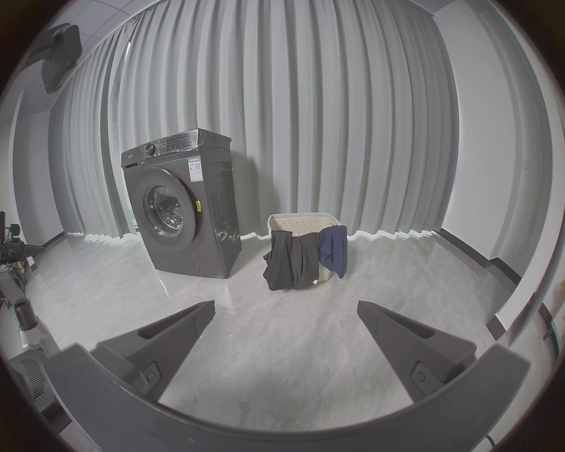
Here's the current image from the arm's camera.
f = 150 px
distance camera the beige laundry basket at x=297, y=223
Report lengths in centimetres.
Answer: 94.8 cm.
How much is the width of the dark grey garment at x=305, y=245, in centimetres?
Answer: 13.1 cm.
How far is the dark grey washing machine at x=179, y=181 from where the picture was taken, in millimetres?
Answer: 601 mm.
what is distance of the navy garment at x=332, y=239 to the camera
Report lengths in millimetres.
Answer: 695 mm.
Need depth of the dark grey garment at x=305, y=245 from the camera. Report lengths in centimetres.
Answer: 69.3 cm.
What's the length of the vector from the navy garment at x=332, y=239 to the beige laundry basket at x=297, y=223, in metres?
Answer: 0.300 m.
